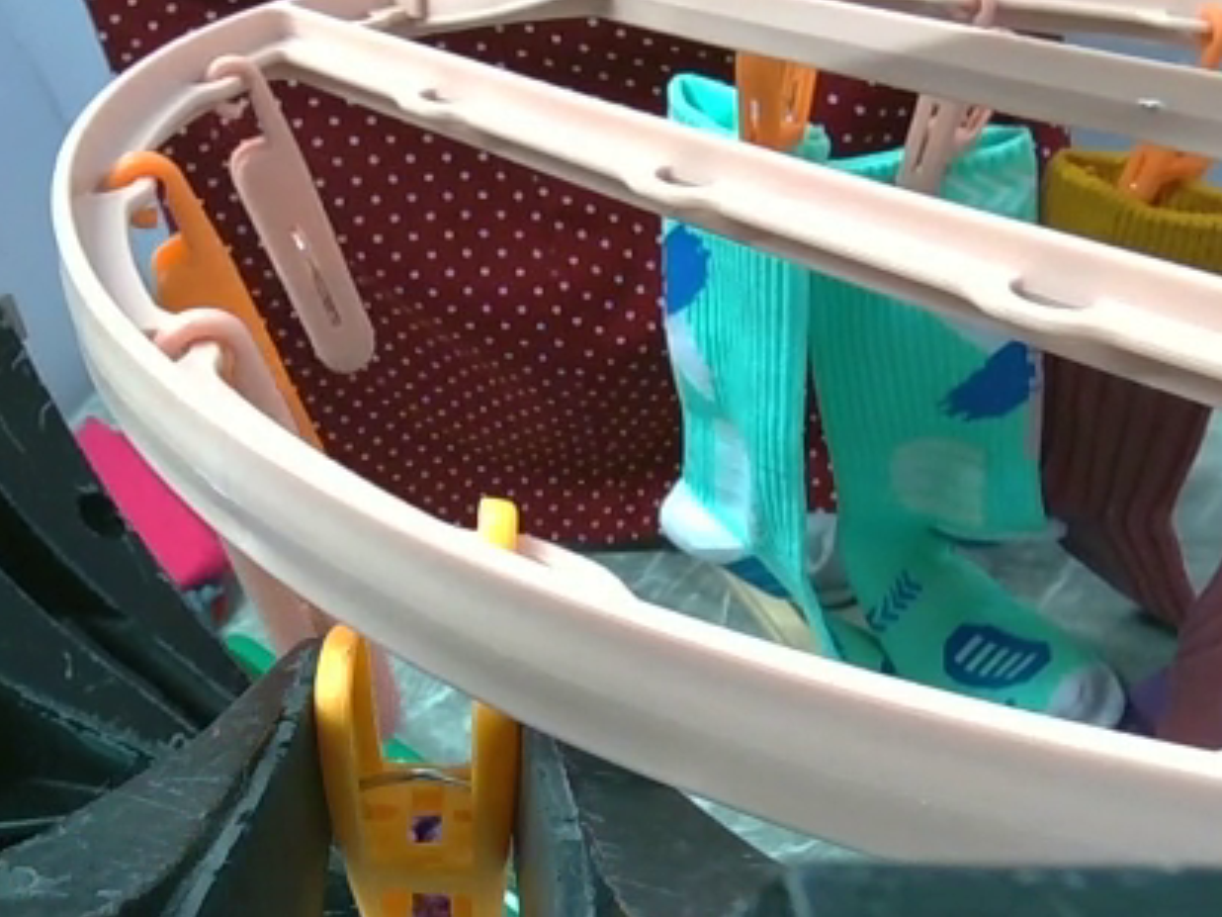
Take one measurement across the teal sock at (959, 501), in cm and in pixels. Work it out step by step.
Real span ≈ 8.9 cm
Edges: (836, 539), (1038, 477)
Span in pixels = √((1038 − 836)² + (539 − 477)²) = 211 px
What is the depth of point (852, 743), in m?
0.095
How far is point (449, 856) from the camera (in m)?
0.133
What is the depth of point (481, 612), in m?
0.108
